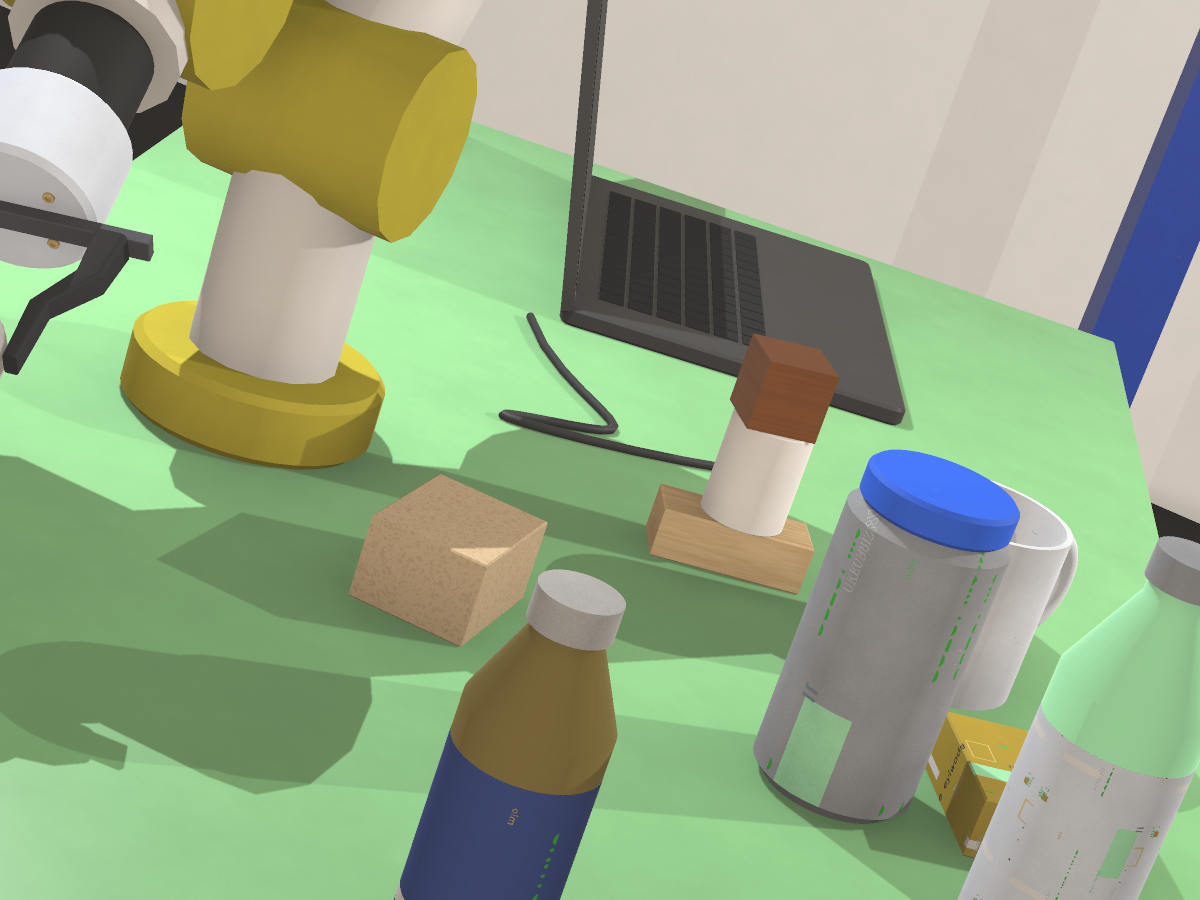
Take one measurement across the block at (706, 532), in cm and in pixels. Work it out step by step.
Real size ≈ 8.4 cm
Opposite edges: (649, 517), (810, 561)
Size in the image = √((810 - 649)² + (561 - 517)²) = 167 px
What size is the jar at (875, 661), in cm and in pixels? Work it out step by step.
Real size ≈ 15.7 cm
Opposite edges: (815, 812), (954, 463)
Size in the image = √((954 - 815)² + (812 - 463)²) = 376 px
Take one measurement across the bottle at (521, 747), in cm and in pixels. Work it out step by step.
Real size ≈ 5.2 cm
Opposite edges: (452, 724), (603, 775)
Size in the image = √((603 - 452)² + (775 - 724)²) = 159 px
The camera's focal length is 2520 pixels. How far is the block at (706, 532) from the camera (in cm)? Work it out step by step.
Depth = focal length × real size / size in the image = 2520 × 8.4 / 167 = 126.8 cm
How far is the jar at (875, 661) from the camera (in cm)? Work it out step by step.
Depth = focal length × real size / size in the image = 2520 × 15.7 / 376 = 105.2 cm
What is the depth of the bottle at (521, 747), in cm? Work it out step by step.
Depth = focal length × real size / size in the image = 2520 × 5.2 / 159 = 82.4 cm
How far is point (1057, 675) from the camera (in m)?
0.93
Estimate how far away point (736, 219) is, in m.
1.91
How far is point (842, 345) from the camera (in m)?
1.65
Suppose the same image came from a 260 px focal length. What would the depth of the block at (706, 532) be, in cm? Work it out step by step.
Depth = focal length × real size / size in the image = 260 × 8.4 / 167 = 13.1 cm
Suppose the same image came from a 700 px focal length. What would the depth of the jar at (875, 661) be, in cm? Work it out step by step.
Depth = focal length × real size / size in the image = 700 × 15.7 / 376 = 29.2 cm
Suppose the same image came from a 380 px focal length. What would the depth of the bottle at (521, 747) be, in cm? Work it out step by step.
Depth = focal length × real size / size in the image = 380 × 5.2 / 159 = 12.4 cm
